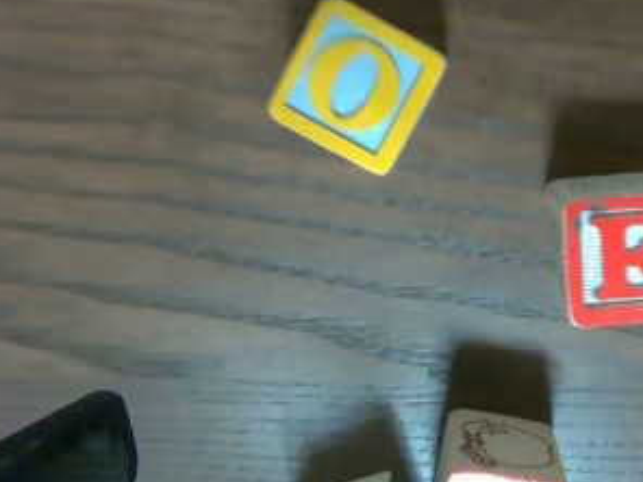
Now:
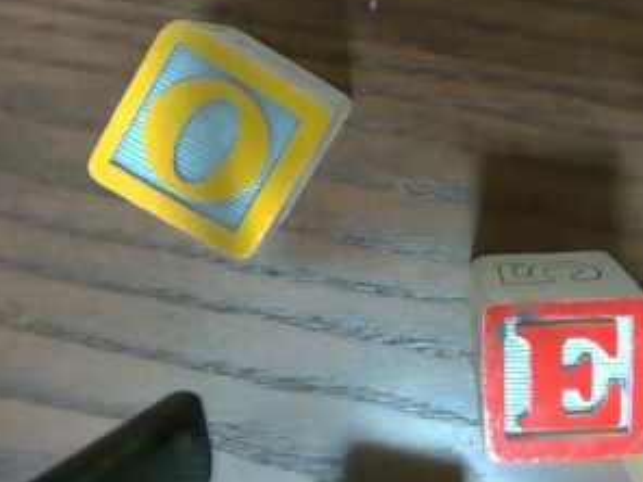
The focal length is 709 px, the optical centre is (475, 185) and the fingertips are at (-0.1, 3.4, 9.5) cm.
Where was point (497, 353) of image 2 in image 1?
[575, 239]
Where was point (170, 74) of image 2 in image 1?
[327, 36]
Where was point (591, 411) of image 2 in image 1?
out of view
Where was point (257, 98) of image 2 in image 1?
[389, 51]
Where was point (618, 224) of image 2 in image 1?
out of view
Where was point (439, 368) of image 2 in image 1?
[523, 274]
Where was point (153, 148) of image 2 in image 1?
[315, 93]
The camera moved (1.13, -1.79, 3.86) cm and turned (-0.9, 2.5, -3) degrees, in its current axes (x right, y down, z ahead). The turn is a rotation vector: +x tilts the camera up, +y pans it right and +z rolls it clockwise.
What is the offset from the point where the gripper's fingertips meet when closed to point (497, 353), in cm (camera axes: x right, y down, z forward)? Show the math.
Same point in image 1: (575, 239)
Lens distortion: small
Without the rotation = (575, 239) rotated by (0.9, -2.5, 3) degrees = (541, 232)
Parallax in y = 232 - 353 = -121 px
Pixels from centre = 232 - 185 = 47 px
Depth = (focal length × move down - pixels from centre × move ahead) / parallax = (709 × (-1.79) - 47 × 3.86) / (-121) = (-1269.11 - 181.42) / (-121) = -1450.53 / (-121) = 12.0 cm
Right of the camera = (x - centre x) × depth / focal length = (497 - 475) × 12.0 / 709 = 0.4 cm
Down from the camera = (y - centre y) × depth / focal length = (353 - 185) × 12.0 / 709 = 2.8 cm
From the fingertips = (right, down, depth) - fingertips = (0.4, 2.8, 12.0) - (-0.1, 3.4, 9.5) = (0.5, -0.6, 2.5) cm
If I closed now, would that point be between the fingertips? no
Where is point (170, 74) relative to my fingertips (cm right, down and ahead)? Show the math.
Same point in image 1: (327, 36)
Lens distortion: small
Without the rotation = (327, 36) rotated by (0.9, -2.5, 3) degrees = (302, 14)
Parallax in x = 302 - 170 = 132 px
Pixels from centre = 302 - 475 = -173 px
Depth = (focal length × move right - pixels from centre × move ahead) / parallax = (709 × 1.13 - (-173) × 3.86) / 132 = (801.17 - (-667.78)) / 132 = 1468.95 / 132 = 11.1 cm
Right of the camera = (x - centre x) × depth / focal length = (170 - 475) × 11.1 / 709 = -4.8 cm
Down from the camera = (y - centre y) × depth / focal length = (74 - 185) × 11.1 / 709 = -1.7 cm
From the fingertips = (right, down, depth) - fingertips = (-4.8, -1.7, 11.1) - (-0.1, 3.4, 9.5) = (-4.7, -5.1, 1.6) cm
If I closed now, would that point be between the fingertips? no
